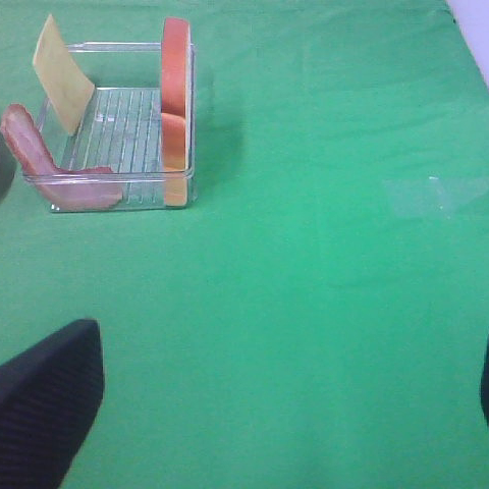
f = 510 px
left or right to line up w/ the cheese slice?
left

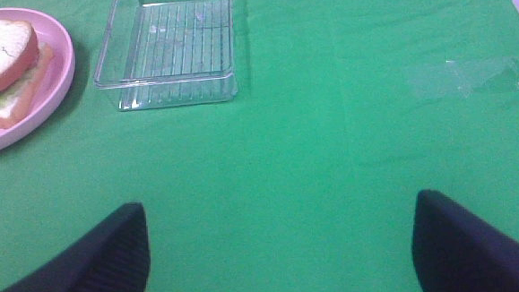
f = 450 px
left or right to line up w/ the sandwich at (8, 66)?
left

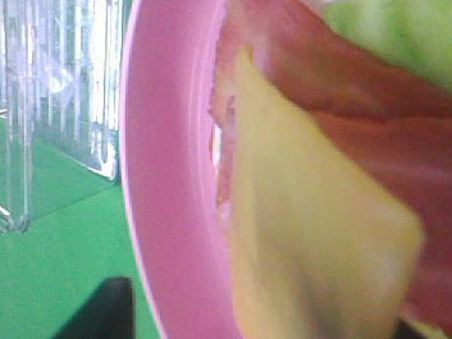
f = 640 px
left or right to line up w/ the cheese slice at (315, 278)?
right

